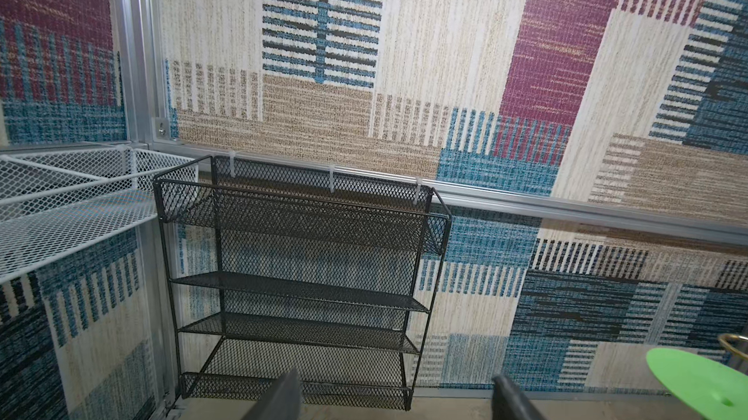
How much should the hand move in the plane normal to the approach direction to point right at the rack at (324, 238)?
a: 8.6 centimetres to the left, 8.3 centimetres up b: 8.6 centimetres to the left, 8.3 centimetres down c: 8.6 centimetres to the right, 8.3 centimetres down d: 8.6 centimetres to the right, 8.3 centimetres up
b
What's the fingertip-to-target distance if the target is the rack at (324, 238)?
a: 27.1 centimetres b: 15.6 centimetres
a
